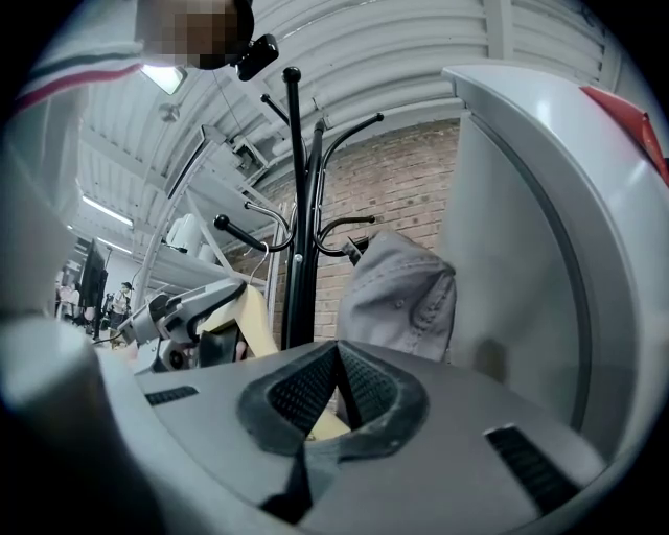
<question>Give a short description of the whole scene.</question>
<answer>A wide-angle camera looks past a grey and black gripper part toward a black coat stand with curved hooks, where a grey cap hangs and something pale yellow is on a hanger. A person whose face is blurred out is at the upper left, and a robot arm is visible behind the stand. The room has a white ridged ceiling, strip lights and a brick wall.</answer>
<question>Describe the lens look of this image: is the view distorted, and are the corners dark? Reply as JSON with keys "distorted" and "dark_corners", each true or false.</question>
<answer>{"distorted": true, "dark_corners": true}</answer>
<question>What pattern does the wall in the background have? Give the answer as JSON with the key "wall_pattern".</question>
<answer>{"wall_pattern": "brick"}</answer>
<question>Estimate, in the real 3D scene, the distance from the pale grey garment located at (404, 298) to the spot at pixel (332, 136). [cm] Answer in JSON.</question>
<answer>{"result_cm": 133.2}</answer>
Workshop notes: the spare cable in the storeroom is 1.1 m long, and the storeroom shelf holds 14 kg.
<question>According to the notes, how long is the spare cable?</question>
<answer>1.1 m long</answer>
